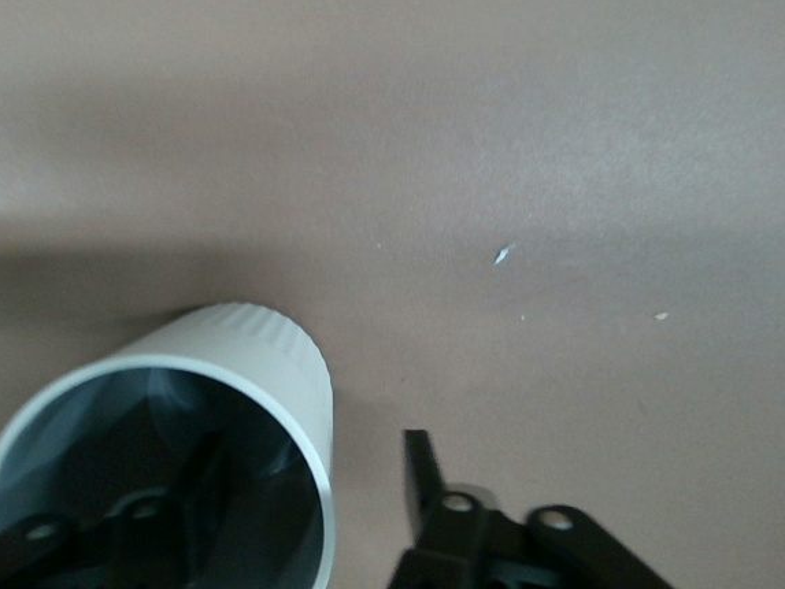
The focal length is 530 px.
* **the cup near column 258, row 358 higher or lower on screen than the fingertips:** higher
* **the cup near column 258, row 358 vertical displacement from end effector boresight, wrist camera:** up 3.5 centimetres
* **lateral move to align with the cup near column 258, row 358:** left 1.5 centimetres
